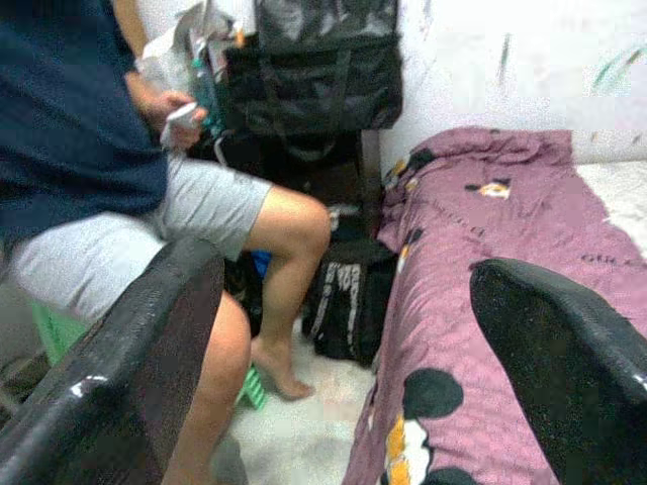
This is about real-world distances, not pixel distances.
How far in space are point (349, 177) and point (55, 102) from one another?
2.135 feet

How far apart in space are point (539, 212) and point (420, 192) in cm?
32.0

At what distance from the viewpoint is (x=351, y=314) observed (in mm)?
1083

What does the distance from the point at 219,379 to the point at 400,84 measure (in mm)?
796

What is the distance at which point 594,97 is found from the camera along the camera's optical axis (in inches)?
44.65

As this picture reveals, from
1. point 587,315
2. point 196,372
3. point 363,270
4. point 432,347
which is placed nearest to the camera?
point 587,315

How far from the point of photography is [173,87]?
1.133 metres

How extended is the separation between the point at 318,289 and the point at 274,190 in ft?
1.181

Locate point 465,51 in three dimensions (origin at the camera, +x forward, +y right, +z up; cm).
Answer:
(115.9, 39.9, 54.5)

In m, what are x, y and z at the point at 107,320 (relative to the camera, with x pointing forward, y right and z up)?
(0.064, -0.034, -0.012)

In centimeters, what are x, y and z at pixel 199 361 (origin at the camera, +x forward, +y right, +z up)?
(9.0, -2.7, -2.6)

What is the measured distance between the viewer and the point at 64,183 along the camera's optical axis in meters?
0.606

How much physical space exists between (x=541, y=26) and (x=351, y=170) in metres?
0.649

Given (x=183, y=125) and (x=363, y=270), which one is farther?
(x=363, y=270)

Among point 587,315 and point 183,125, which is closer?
point 587,315

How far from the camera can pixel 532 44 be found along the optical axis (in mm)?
1115

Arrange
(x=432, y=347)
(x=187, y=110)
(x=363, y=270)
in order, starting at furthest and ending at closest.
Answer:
1. (x=363, y=270)
2. (x=187, y=110)
3. (x=432, y=347)

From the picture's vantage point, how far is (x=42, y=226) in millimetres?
590

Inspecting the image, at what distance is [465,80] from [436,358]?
909mm

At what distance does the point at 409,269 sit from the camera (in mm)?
855

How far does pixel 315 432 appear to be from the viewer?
3.150 feet

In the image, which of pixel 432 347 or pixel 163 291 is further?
pixel 432 347

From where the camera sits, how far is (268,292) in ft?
2.876
